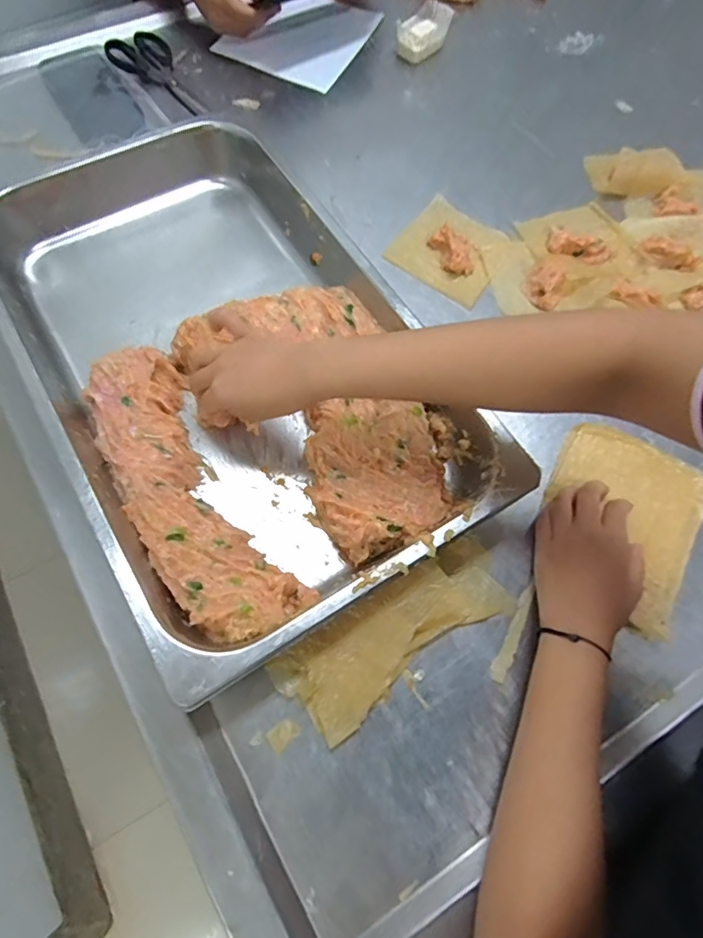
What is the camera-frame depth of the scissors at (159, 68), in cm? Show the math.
Edge pixels: (103, 47), (204, 111)
Real span parallel to the image plane ≈ 15.5 cm
Apparent span = √((204 − 103)² + (111 − 47)²) = 120 px
Focal length ≈ 510 px
Depth = focal length × real span / apparent span = 510 × 15.5 / 120 = 65.9 cm
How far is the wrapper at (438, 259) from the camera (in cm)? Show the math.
Edge pixels: (402, 231), (489, 284)
Real span parallel to the image plane ≈ 11.6 cm
Apparent span = √((489 − 402)² + (284 − 231)²) = 102 px
Depth = focal length × real span / apparent span = 510 × 11.6 / 102 = 58.0 cm
